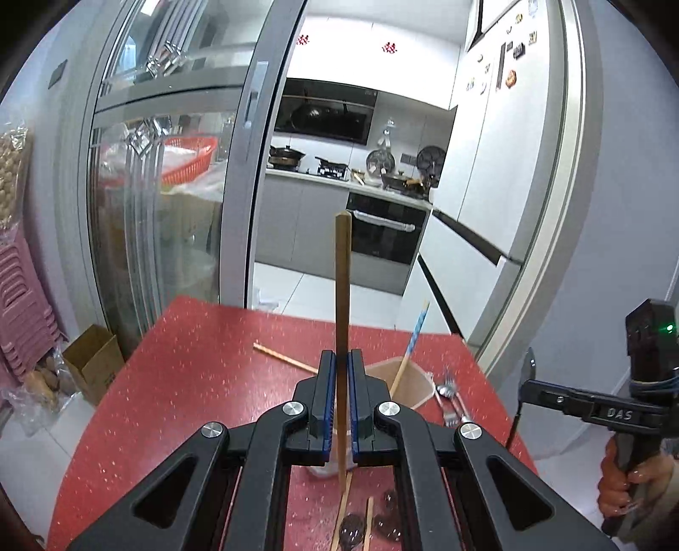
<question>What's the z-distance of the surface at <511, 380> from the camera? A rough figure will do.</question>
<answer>55 centimeters</answer>
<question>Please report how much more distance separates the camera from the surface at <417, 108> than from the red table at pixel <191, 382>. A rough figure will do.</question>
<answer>150 centimeters</answer>
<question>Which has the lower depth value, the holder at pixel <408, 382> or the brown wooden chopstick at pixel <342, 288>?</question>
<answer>the brown wooden chopstick</answer>
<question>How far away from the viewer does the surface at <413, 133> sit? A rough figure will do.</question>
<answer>198 centimeters</answer>
